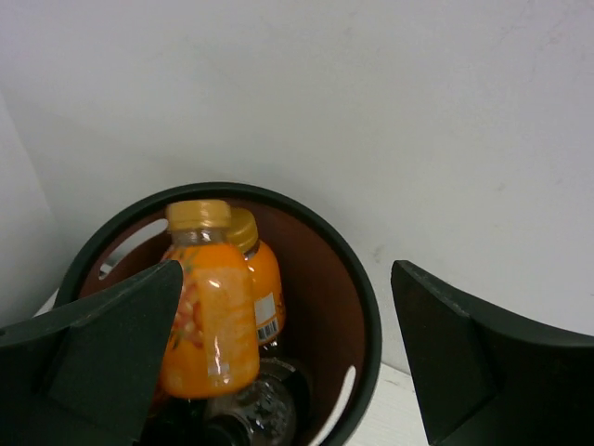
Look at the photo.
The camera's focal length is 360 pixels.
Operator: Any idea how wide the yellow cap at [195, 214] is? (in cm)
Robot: 1.7cm
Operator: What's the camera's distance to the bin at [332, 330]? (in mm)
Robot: 280mm
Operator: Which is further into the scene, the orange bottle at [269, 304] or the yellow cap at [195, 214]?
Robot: The orange bottle
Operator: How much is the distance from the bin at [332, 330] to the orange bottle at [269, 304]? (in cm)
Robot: 5.3cm
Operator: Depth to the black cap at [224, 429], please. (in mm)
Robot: 217mm
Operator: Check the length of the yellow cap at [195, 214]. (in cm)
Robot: 3.9cm
